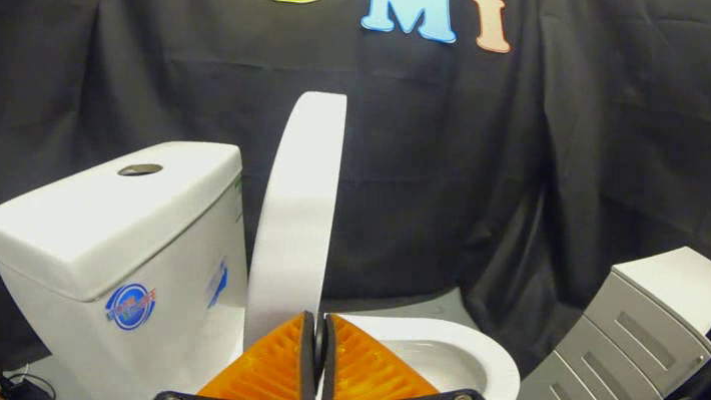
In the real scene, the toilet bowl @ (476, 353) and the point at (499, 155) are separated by 1000 millimeters, point to point.
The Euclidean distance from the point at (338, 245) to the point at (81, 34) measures 1258 millimeters.
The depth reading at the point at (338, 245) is 1206 millimeters.
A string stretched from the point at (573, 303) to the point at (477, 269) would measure 537 millimeters.
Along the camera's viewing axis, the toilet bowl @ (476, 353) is 476 millimeters out.
